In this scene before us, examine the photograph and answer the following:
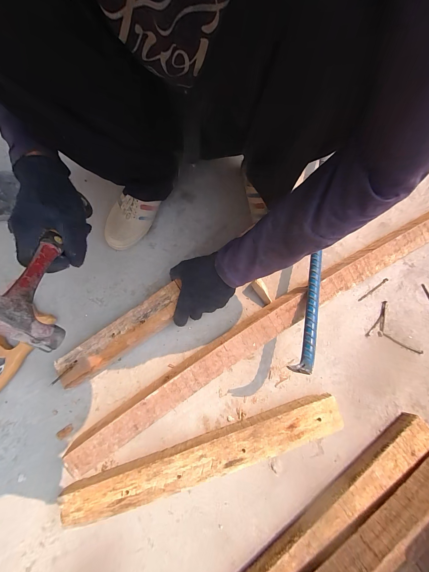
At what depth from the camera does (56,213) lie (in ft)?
0.944

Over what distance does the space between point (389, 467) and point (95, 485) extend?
467 millimetres

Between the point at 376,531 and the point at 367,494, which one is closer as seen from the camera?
the point at 376,531

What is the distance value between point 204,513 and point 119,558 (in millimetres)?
150

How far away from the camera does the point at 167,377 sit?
1.330ft

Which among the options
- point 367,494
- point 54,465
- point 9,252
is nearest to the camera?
point 367,494

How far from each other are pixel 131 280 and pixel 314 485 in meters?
0.500

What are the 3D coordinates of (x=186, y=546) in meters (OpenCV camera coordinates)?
(-0.046, 0.422, 0.381)

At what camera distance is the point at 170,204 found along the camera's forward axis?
1.792ft

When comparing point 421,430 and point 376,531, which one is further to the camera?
point 421,430

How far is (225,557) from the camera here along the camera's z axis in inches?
14.74

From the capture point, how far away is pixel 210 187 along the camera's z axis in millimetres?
539

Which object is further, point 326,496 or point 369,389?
point 369,389

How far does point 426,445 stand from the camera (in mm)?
387

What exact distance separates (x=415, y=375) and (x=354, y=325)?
0.142 m

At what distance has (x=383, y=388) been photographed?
1.454 feet

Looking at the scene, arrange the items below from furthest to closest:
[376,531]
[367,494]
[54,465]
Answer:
[54,465]
[367,494]
[376,531]

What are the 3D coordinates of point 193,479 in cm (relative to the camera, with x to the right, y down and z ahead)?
(-3.3, 30.5, 37.0)

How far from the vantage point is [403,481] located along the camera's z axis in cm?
36.6

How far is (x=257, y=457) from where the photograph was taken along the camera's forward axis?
1.241 ft

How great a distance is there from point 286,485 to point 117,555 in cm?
29.5

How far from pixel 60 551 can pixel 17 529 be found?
0.267 feet

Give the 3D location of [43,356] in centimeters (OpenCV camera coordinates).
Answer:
(-32.7, 13.5, 45.0)
